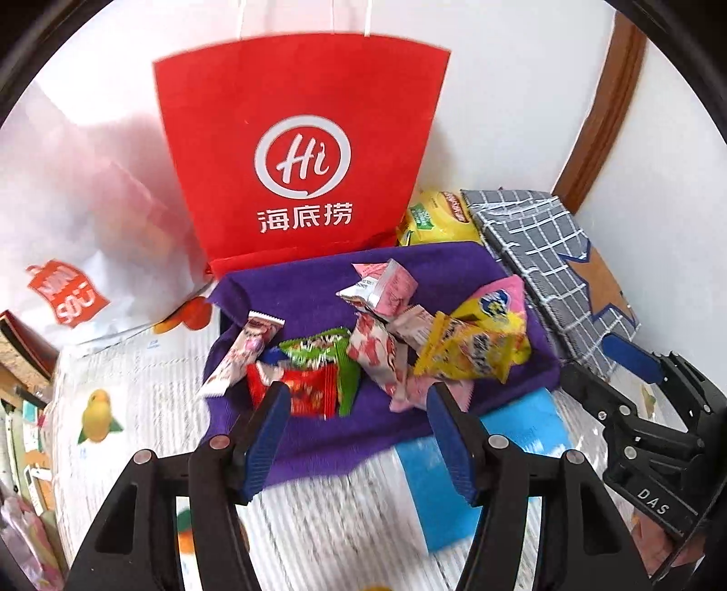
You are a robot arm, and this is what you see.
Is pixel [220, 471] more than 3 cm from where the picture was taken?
Yep
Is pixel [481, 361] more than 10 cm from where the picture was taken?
Yep
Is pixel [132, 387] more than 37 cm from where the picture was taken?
Nope
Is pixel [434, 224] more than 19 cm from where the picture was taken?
Yep
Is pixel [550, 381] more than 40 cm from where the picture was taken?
Nope
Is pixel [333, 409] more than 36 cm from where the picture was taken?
Nope
